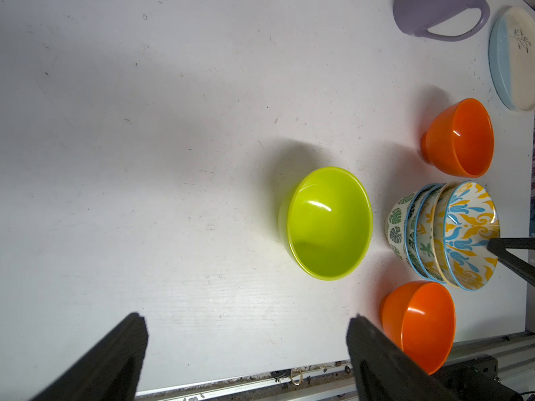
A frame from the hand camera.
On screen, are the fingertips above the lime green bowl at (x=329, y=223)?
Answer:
No
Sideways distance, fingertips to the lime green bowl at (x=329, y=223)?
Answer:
Right: 3.9 in
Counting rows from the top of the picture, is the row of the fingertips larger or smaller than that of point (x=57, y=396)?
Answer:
Smaller
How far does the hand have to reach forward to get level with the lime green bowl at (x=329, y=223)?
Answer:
6.9 in
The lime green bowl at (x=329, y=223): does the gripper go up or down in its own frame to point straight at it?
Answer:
Down
